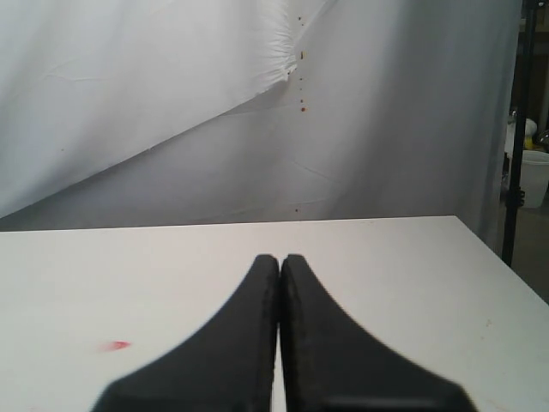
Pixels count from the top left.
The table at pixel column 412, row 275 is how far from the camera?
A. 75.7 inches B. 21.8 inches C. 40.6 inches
B
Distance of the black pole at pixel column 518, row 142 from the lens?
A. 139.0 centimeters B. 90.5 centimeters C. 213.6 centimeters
B
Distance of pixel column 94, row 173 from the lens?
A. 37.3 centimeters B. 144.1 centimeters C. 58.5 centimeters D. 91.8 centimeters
D
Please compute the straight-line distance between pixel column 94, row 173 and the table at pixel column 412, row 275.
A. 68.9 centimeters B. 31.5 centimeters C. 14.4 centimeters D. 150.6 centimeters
A
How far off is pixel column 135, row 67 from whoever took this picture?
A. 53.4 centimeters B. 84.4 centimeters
B
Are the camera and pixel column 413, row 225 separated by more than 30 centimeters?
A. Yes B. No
A
